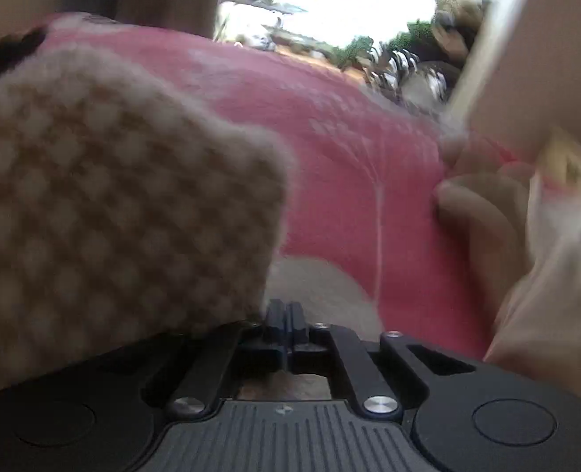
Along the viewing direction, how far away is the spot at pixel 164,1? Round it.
108 centimeters
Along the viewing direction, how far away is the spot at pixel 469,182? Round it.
26 centimeters
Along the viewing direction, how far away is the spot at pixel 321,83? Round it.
42 centimeters
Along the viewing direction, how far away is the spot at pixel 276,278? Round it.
17 centimeters
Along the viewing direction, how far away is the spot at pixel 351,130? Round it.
33 centimeters
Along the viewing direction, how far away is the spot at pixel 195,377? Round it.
7 centimeters
